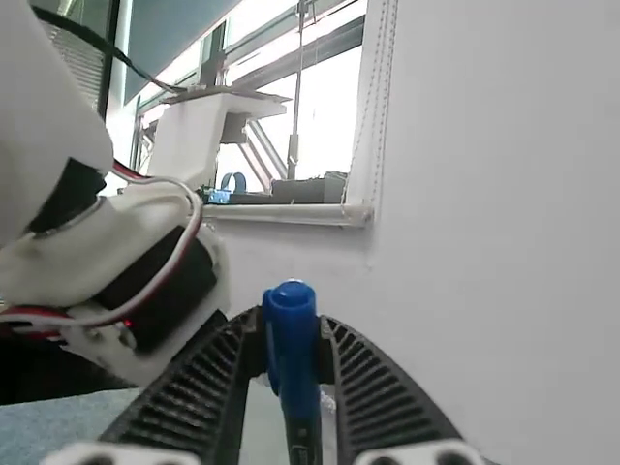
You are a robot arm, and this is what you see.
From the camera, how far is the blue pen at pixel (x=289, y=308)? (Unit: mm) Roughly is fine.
120 millimeters.

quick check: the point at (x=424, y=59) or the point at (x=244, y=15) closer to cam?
The point at (x=424, y=59).

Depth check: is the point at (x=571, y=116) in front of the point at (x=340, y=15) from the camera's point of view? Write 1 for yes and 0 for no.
1

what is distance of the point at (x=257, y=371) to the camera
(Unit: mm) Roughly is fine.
120 millimeters.

